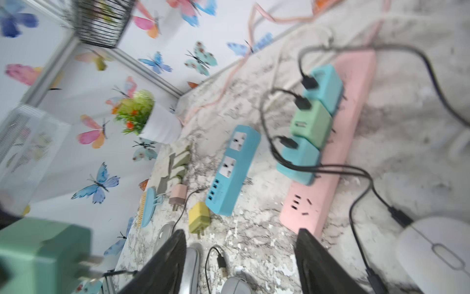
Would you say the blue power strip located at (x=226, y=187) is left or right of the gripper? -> My answer: left.
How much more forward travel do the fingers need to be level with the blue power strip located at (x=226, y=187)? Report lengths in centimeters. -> That'd be 16.5 cm.
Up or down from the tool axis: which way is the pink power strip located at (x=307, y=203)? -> Go down.
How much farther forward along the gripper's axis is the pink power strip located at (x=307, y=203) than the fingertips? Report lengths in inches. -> Estimated 3.1 in.
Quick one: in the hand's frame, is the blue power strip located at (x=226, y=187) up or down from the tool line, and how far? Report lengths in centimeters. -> Move the gripper 10.1 cm down.
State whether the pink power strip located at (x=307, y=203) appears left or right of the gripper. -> My answer: right.
